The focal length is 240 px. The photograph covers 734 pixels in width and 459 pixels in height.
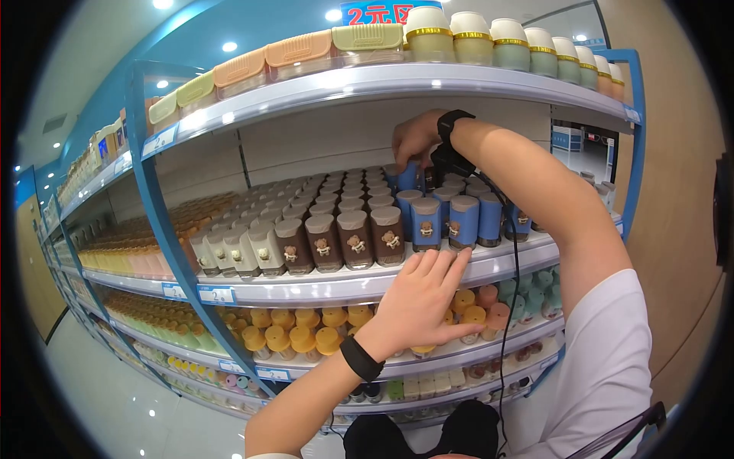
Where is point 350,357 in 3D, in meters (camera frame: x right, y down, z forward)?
(-0.031, 0.177, 0.252)

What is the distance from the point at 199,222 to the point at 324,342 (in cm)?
38.1

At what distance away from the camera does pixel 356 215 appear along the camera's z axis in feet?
1.092

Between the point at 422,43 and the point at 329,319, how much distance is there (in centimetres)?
55.8

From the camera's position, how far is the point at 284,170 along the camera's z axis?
0.628 m

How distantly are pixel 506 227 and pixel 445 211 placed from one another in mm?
127

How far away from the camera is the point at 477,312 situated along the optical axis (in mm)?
439

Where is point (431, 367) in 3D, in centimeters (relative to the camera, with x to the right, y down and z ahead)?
(17.4, 46.9, 59.8)

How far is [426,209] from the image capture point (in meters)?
0.335

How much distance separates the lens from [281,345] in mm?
437

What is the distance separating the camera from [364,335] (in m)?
0.271

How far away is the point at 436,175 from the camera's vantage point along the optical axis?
0.617 m

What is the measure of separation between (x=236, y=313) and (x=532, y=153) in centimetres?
72.9

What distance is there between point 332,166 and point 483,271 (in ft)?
1.527

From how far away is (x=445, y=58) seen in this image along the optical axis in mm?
224

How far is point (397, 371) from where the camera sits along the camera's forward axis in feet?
1.990

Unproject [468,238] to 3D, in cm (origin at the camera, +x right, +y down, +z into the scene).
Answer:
(14.7, 3.7, 34.5)
